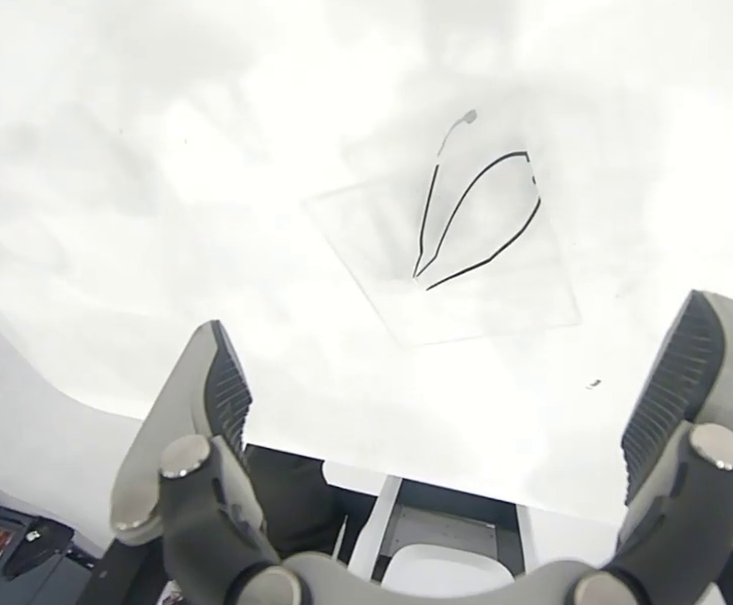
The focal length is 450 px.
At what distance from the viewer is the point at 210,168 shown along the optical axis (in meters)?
0.236

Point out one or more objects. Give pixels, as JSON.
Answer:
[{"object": "zip ties", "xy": [477, 220]}, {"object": "clear sheet", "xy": [486, 313]}]

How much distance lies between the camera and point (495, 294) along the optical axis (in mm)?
236

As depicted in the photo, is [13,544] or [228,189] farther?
[13,544]

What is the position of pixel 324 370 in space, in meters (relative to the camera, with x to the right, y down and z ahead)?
(-0.026, 0.049, 0.339)

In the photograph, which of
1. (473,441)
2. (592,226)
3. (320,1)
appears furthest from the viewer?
(473,441)

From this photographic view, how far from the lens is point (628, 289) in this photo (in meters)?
0.206

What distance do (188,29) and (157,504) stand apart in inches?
7.18

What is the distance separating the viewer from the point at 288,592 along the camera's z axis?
61mm

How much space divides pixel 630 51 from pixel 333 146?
0.410ft

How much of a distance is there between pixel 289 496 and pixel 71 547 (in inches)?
179.60

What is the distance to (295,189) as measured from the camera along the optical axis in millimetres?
229

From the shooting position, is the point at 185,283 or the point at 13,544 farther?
the point at 13,544

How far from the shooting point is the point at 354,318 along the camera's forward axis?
0.286m

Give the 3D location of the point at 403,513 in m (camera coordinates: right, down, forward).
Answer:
(0.057, 0.294, 0.627)

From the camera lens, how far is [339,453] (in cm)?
44.0

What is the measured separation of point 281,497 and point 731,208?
1008 millimetres

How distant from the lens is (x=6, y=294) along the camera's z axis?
382 mm
